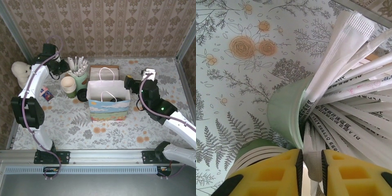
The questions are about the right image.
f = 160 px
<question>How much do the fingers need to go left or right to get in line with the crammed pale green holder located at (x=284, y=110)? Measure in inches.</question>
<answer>Left by 1.2in</answer>
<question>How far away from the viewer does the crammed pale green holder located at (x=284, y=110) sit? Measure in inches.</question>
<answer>Around 7.0in</answer>
